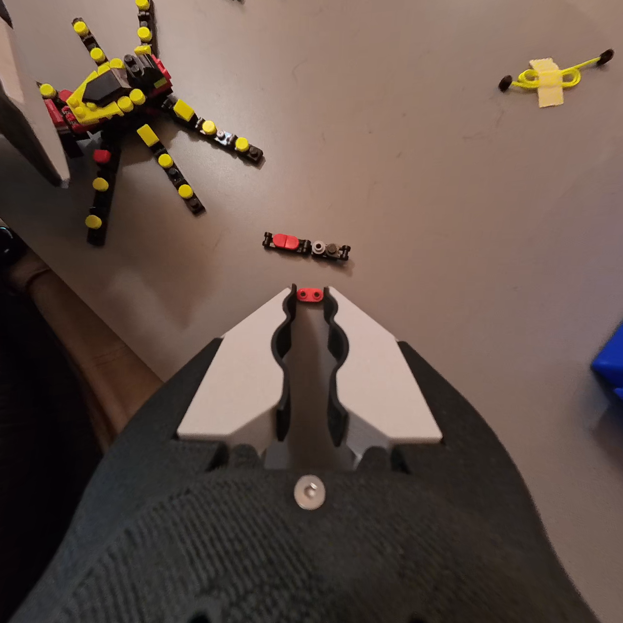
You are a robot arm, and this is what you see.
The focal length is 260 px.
Question: Which is further into the scene, the loose black leg strip at 306,247 or the spot at pixel 165,397?
Answer: The loose black leg strip at 306,247.

Question: From the camera, how far is the grey table at 404,168?
Answer: 169mm.

Question: the spot at pixel 197,524 vs the spot at pixel 105,137, which is further away
Answer: The spot at pixel 105,137.

Question: Camera distance of the spot at pixel 525,20?
Answer: 180mm.

Question: What is the depth value of the spot at pixel 111,338?
Answer: 161mm.

Question: How far away from the viewer does the spot at pixel 619,373 sit?
Answer: 138mm.

